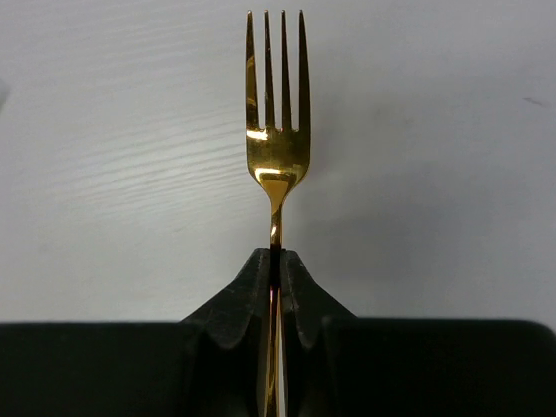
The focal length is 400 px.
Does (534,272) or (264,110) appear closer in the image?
(264,110)

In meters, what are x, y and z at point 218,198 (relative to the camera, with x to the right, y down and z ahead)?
(-0.027, -0.005, 0.180)

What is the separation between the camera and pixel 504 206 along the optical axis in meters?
0.176

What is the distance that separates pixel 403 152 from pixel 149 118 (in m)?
0.115

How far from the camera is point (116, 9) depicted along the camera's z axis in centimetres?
17.1

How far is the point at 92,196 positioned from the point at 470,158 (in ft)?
0.566

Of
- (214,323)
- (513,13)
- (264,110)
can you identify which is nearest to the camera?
(214,323)

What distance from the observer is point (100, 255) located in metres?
0.186

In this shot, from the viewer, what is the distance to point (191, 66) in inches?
6.79

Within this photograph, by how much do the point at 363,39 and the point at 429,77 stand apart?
33 millimetres

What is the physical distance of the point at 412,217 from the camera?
178 millimetres

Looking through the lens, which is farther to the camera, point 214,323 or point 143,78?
point 143,78

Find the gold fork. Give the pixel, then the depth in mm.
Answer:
(279, 144), 140 mm

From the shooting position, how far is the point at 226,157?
0.177 meters

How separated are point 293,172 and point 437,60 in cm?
8.5

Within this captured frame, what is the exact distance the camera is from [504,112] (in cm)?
17.0

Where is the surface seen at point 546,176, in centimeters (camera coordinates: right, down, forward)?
(11.9, -1.4, 17.3)

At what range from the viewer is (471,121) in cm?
17.1
